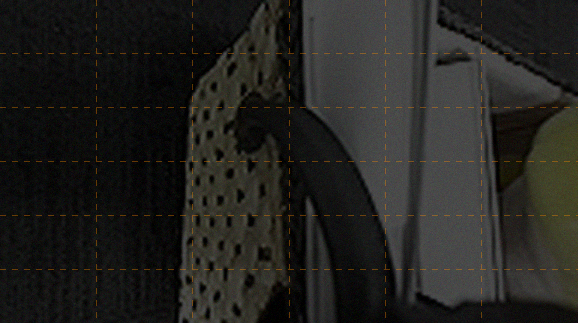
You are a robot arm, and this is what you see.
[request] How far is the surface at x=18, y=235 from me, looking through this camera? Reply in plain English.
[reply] Its depth is about 24.0 centimeters.
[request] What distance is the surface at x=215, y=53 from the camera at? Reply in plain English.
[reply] I'd estimate 32.9 centimeters.
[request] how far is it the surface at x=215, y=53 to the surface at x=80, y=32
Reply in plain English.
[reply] The distance is about 12.0 centimeters.
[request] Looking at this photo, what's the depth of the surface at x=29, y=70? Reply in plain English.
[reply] It's roughly 24.6 centimeters from the lens.
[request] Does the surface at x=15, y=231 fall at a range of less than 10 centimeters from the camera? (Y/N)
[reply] N
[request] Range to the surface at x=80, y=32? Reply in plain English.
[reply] Somewhere near 26.5 centimeters.
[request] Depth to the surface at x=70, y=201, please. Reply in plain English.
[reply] It's about 25.9 centimeters away.
